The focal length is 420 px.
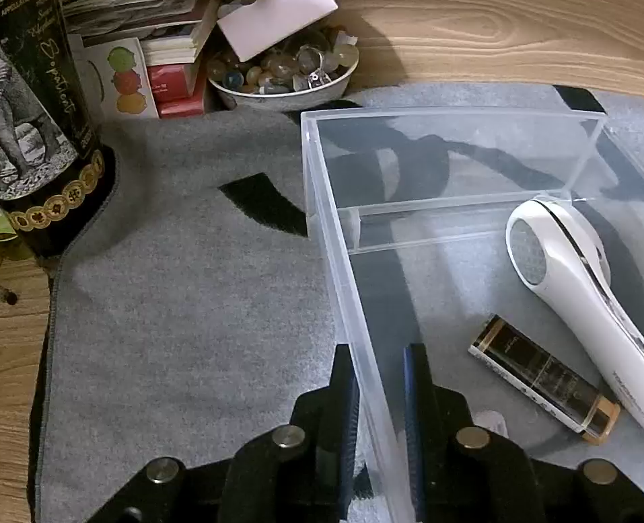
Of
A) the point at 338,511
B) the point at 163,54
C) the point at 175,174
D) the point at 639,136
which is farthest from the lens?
the point at 639,136

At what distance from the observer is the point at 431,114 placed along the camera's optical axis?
0.553ft

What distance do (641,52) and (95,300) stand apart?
21.63 inches

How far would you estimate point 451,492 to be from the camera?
2.55 inches

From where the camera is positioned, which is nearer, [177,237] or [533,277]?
[533,277]

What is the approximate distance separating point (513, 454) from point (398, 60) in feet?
1.133

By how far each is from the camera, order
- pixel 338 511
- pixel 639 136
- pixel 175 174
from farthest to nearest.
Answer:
1. pixel 639 136
2. pixel 175 174
3. pixel 338 511

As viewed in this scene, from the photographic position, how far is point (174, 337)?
0.186m

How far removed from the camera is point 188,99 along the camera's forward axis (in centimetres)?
23.5

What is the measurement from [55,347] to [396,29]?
0.340 meters

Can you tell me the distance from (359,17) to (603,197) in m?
0.238

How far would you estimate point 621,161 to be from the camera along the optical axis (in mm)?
170

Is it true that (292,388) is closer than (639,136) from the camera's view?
Yes

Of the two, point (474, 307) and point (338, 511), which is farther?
point (474, 307)

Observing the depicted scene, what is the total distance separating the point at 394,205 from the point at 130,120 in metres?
0.170

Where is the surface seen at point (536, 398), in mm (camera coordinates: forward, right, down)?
(154, 91, 60)

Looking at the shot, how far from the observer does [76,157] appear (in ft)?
0.568

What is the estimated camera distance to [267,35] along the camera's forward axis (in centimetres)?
23.4

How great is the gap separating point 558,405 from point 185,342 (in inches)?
6.68

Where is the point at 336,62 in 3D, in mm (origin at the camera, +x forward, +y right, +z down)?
(256, 6, -133)

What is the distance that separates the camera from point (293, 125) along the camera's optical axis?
9.76 inches

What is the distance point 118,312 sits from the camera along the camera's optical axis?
192 millimetres

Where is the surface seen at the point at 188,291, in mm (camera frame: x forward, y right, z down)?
(199, -67, 15)
